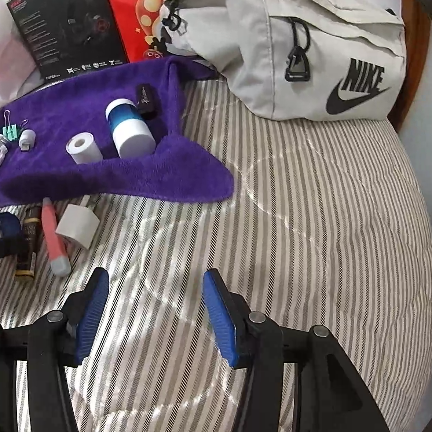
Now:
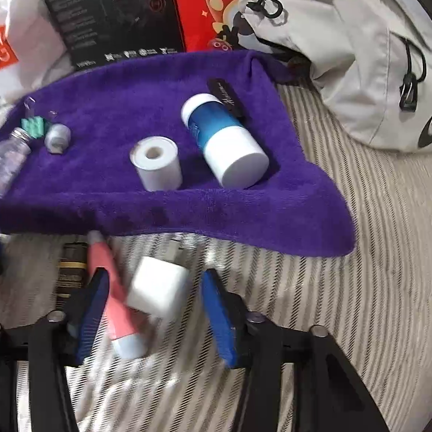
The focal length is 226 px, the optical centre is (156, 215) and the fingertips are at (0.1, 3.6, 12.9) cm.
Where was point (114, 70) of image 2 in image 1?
[68, 85]
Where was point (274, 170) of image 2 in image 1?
[159, 145]
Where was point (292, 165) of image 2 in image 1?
[165, 138]
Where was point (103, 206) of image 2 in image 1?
[48, 179]
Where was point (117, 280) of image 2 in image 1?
[55, 224]
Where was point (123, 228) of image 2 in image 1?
[62, 193]
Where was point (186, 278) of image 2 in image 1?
[91, 216]
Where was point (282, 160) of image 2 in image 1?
[163, 137]
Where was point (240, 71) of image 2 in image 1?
[163, 75]
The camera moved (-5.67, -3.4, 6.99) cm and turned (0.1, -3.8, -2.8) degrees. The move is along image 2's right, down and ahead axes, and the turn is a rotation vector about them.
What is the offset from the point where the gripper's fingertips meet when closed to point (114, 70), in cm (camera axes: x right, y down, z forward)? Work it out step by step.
Same point in image 1: (68, 85)
Lens distortion: too large to triangulate
Depth by eye ≈ 23.9 cm
Right of the camera ≈ -5.3 cm
Down from the camera ≈ -18.2 cm
Offset = (right, down, depth) - fingertips = (-5.3, -18.2, 23.9) - (0.1, 3.6, 12.9) = (-5.4, -21.8, 11.0) cm
Between the fingers? no
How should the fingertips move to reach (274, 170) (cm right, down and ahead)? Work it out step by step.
Same point in image 1: (159, 145)
Lens distortion: too large to triangulate
Depth by eye ≈ 13.0 cm
Right of the camera ≈ 7.6 cm
Down from the camera ≈ -2.9 cm
Offset = (right, down, depth) - fingertips = (7.6, -2.9, 13.0) - (0.1, 3.6, 12.9) = (7.5, -6.5, 0.1) cm
Between the fingers? no
